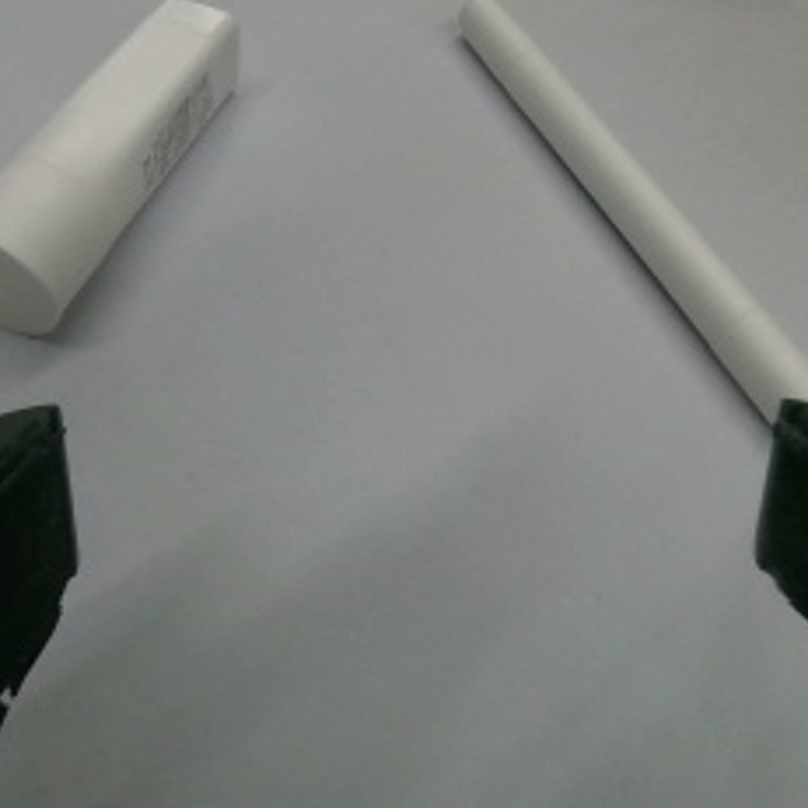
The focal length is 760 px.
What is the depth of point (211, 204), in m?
0.17
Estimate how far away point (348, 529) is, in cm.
13.2
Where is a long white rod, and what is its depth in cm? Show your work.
Location: (760, 358)
Edge pixels: (621, 230), (664, 194)
Size in pixels = √((664 - 621)² + (230 - 194)²) = 56 px
Physical size ≈ 1.2 cm
Distance = focal length · physical size / size in pixels = 760 · 1.2 / 56 = 16.3 cm
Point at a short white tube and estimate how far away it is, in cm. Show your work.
Location: (19, 253)
Edge pixels: (53, 115), (143, 203)
Size in pixels = √((143 - 53)² + (203 - 115)²) = 126 px
Physical size ≈ 2.3 cm
Distance = focal length · physical size / size in pixels = 760 · 2.3 / 126 = 13.9 cm
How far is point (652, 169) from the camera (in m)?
0.20
